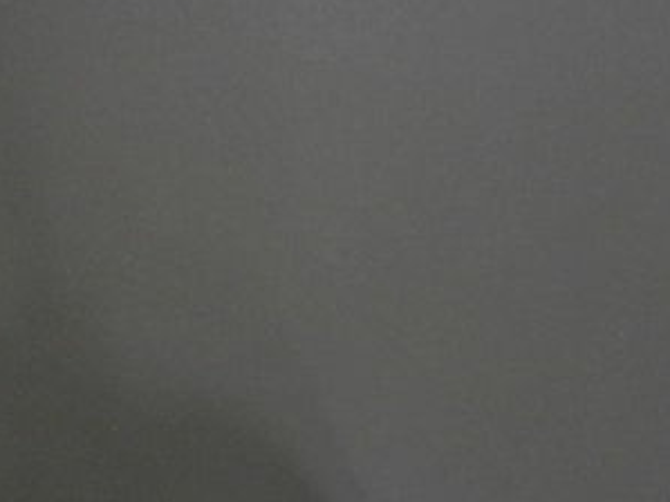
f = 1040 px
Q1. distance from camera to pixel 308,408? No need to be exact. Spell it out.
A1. Twenty-six centimetres

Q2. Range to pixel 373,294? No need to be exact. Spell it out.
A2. Twenty-seven centimetres

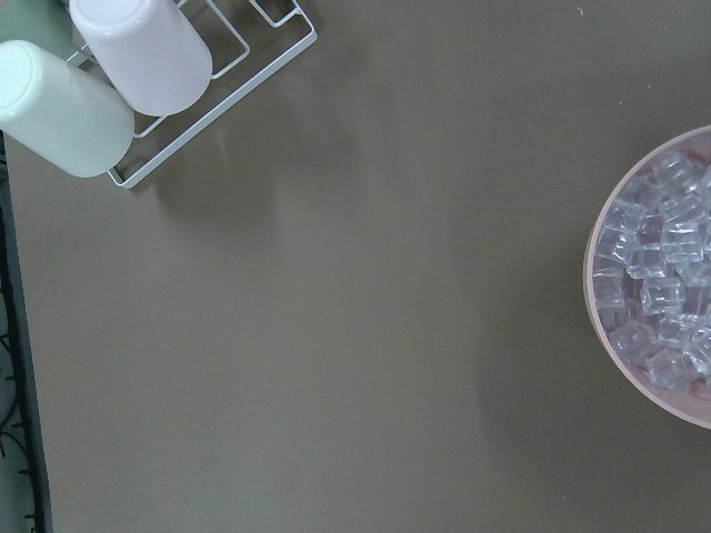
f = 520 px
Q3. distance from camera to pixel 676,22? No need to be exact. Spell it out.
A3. Forty-two centimetres

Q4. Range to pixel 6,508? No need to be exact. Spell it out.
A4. One hundred twenty-five centimetres

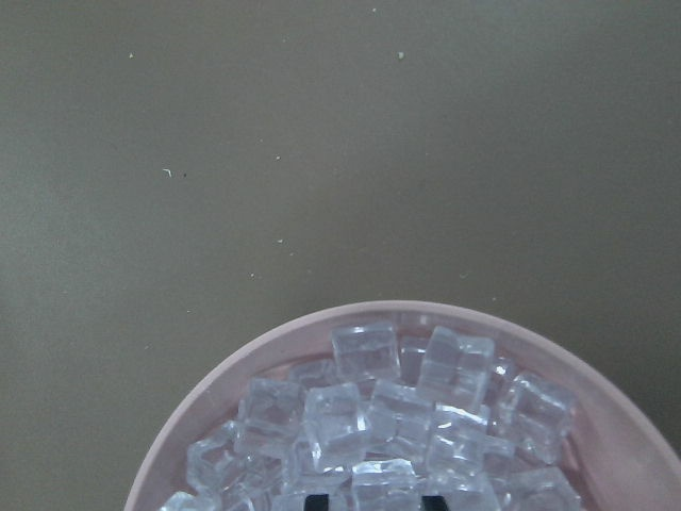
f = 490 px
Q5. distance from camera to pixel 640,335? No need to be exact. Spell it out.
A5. Twenty-four centimetres

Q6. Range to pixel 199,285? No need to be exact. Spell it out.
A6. Twenty-nine centimetres

